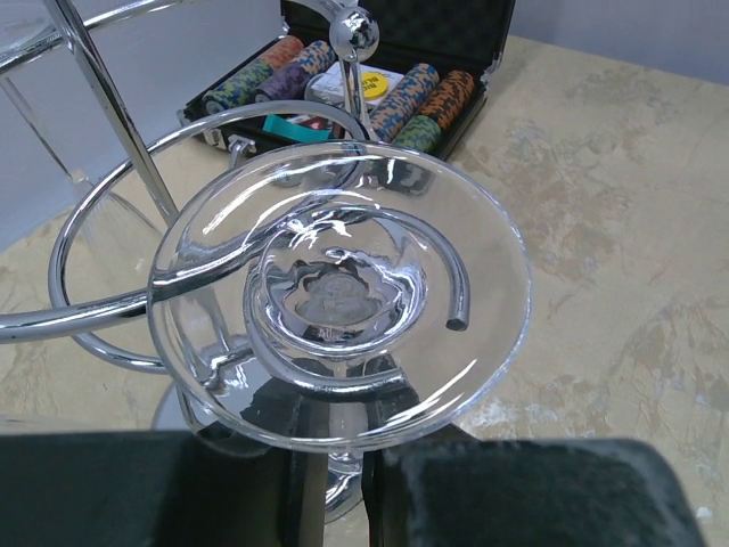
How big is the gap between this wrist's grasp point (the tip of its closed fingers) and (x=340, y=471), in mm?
163

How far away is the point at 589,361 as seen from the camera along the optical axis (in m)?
0.328

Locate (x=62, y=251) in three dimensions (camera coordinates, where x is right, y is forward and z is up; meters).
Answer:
(-0.122, 0.172, 0.010)

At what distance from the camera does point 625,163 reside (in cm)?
46.1

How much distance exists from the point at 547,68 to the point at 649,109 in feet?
0.458

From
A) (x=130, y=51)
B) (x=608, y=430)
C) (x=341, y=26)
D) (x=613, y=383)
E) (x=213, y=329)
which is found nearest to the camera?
(x=213, y=329)

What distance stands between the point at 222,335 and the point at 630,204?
0.445 metres

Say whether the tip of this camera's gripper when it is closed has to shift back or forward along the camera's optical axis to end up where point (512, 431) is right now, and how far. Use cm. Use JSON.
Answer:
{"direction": "forward", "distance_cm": 15.1}

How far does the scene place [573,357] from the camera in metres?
0.330

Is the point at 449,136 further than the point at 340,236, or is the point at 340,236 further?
the point at 449,136

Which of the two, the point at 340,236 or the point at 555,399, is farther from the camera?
the point at 555,399

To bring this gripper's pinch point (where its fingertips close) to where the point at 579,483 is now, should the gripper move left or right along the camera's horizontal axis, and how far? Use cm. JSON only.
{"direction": "right", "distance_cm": 2.3}

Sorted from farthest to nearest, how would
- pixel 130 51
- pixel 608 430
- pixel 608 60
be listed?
pixel 608 60 → pixel 130 51 → pixel 608 430

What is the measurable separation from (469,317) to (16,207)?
0.534m

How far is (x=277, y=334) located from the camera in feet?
0.287

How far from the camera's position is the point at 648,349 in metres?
0.331

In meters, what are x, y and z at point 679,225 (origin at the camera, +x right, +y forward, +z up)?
(0.284, 0.406, 0.048)

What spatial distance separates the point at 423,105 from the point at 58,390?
418 millimetres

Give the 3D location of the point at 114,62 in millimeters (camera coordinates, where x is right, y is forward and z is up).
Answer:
(-278, 475, 232)

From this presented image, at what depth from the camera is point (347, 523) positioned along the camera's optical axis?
27.0cm

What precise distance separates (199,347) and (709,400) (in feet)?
1.164

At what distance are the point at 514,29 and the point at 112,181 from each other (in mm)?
642

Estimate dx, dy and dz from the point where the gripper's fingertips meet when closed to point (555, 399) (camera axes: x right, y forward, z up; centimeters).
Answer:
(13.8, 16.3, -6.2)

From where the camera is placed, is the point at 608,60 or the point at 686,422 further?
the point at 608,60

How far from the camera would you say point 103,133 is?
0.494 metres

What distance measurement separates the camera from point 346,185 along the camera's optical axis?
10.2 cm

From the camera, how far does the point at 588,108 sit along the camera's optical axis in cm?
52.3
